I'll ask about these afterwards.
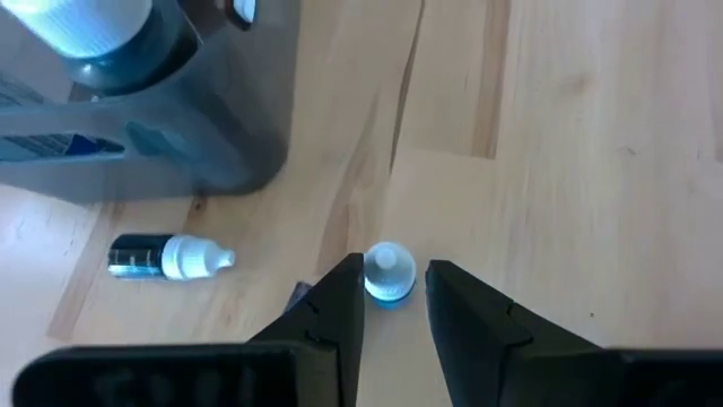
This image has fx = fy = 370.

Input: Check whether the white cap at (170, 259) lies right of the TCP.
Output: no
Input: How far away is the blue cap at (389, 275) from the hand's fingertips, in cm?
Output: The blue cap at (389, 275) is located 0.5 centimeters from the end effector's fingertips.
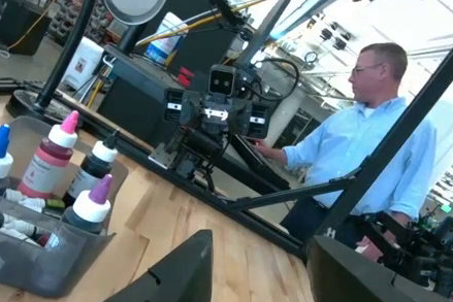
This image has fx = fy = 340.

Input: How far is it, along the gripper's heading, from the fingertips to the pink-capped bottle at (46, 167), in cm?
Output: Ignoring sideways offset, the pink-capped bottle at (46, 167) is ahead of the fingertips along the tool axis by 14.6 centimeters.
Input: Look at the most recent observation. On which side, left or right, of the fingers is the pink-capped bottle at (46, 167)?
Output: In the photo, the pink-capped bottle at (46, 167) is found to the left of the gripper.
